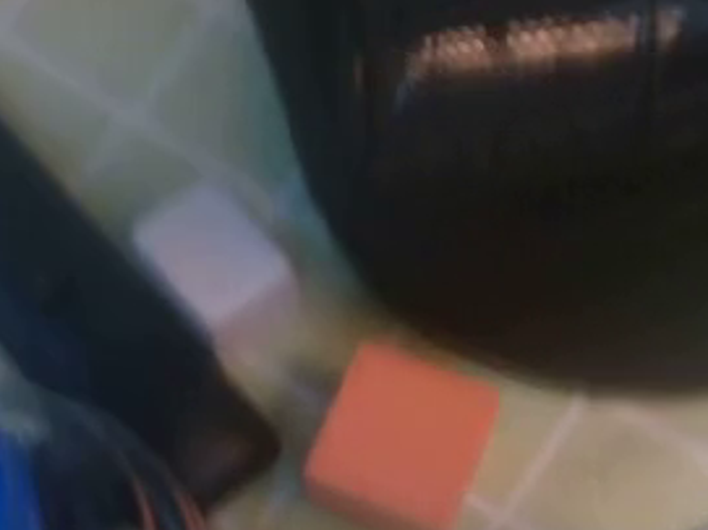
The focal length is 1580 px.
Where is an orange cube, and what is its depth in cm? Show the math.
Position in the image: (408, 429)
Edges: (368, 523), (433, 366)
Size in pixels = sqrt((433 - 368)^2 + (523 - 366)^2) = 170 px
Physical size ≈ 4.1 cm
Depth = focal length * physical size / size in pixels = 1580 * 4.1 / 170 = 38.1 cm
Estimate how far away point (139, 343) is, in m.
0.400
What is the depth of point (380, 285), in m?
0.404
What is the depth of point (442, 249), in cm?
38.9
